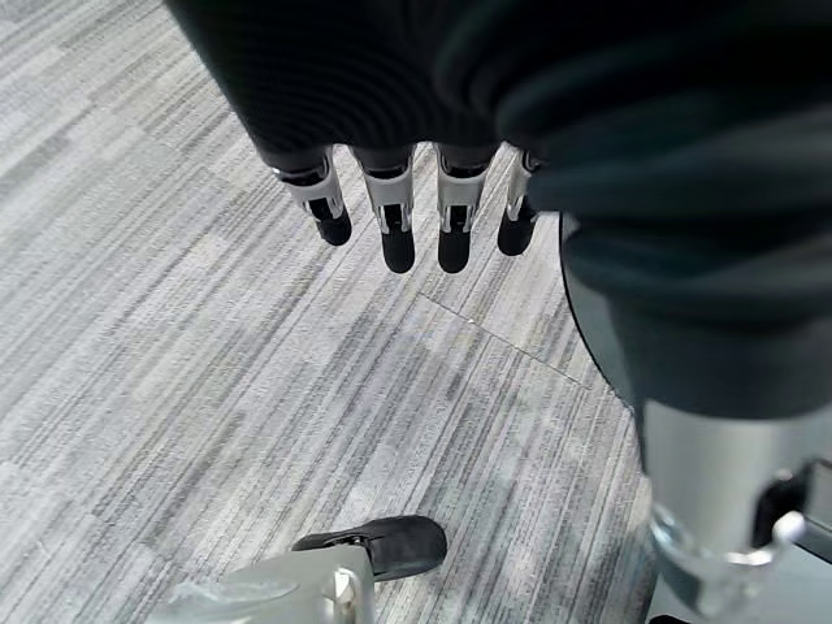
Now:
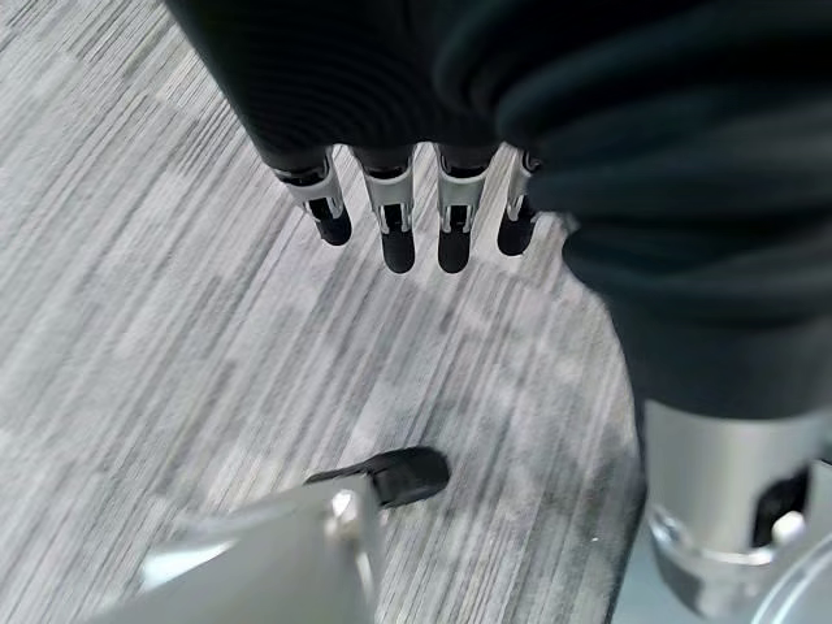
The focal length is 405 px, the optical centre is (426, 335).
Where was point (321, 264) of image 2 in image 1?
[339, 325]
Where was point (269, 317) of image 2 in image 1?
[283, 372]
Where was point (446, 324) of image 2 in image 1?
[453, 391]
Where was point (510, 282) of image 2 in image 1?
[517, 356]
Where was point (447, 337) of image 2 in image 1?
[453, 404]
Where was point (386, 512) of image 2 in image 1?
[377, 586]
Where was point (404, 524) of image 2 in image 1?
[394, 601]
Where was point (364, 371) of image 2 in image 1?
[368, 431]
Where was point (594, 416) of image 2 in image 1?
[599, 498]
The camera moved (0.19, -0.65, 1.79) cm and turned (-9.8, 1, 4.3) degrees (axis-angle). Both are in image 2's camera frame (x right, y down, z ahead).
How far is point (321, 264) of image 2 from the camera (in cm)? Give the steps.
Match in image 1: (339, 325)
Lens distortion: small
Corrected for the turn = (339, 325) rotated by (9.8, -1, -4.3) degrees = (327, 262)
Shift in x = 327 - 321 = 6 px, too small to triangulate
Depth ~ 53.6 cm
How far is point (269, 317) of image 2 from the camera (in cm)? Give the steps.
Match in image 1: (283, 372)
Lens distortion: small
Corrected for the turn = (283, 372) rotated by (9.8, -1, -4.3) degrees = (276, 314)
Shift in x = 276 - 269 = 7 px, too small to triangulate
Depth ~ 50.9 cm
